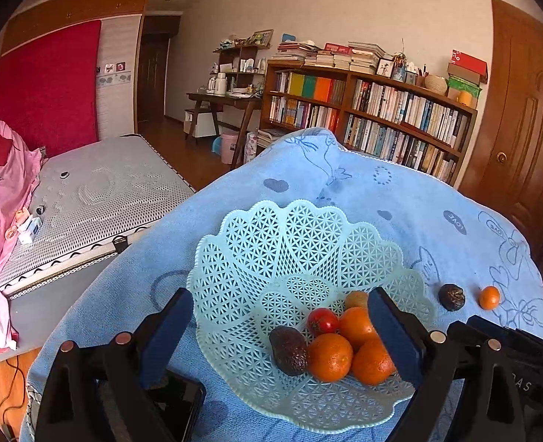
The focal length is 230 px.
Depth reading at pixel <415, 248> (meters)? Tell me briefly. Maybe 0.299 meters.
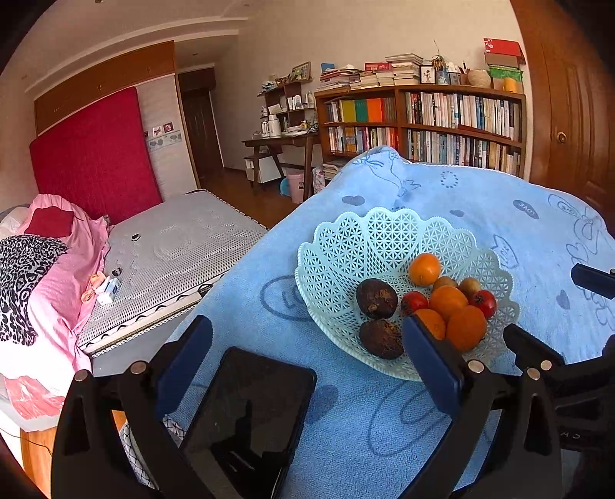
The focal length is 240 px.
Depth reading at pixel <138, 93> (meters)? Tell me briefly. Maybe 2.093 meters.
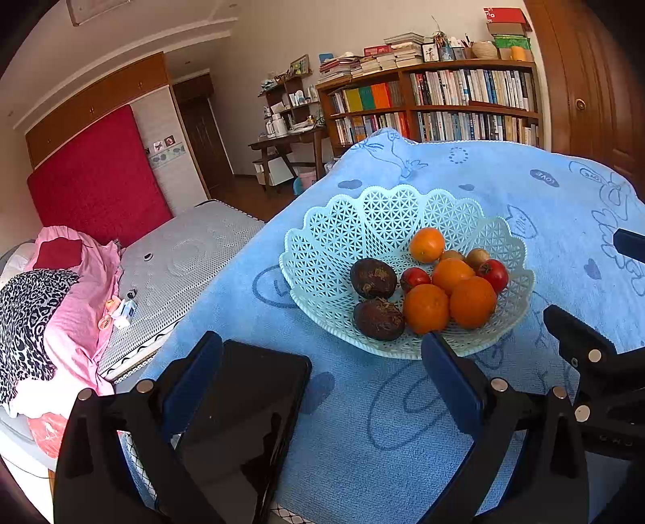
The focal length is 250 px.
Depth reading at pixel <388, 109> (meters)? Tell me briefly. Maybe 1.384 meters.
